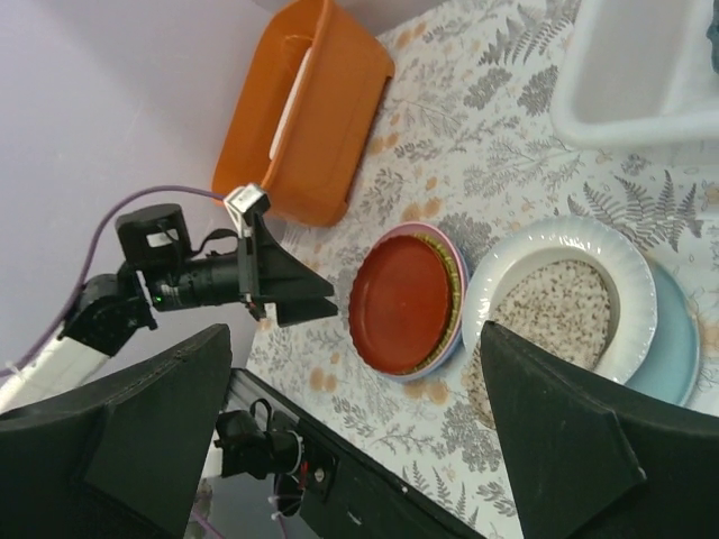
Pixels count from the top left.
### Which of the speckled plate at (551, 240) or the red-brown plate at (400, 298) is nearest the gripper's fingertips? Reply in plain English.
The speckled plate is the closer one.

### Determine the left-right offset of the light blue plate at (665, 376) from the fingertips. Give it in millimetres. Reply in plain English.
245 millimetres to the right, approximately.

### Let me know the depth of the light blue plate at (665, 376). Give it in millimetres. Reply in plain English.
Close to 348 millimetres.

